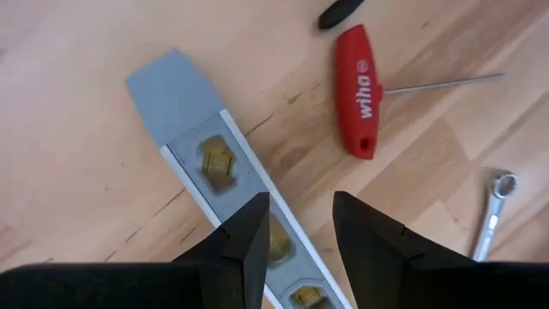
**At what distance from the camera does the blue-grey level @ 215,163 appear (mm)? Use a full sentence.**
From the viewpoint of this photo, the blue-grey level @ 215,163 is 147 mm away.

**Would you need to slide right to line up with the blue-grey level @ 215,163? Reply YES or NO.**
NO

**I want to point straight at the red-handled screwdriver @ 358,89. In my camera view, up or down? Use a full sentence.**
For the fingers to point right at the red-handled screwdriver @ 358,89, the wrist-cam view says move up.

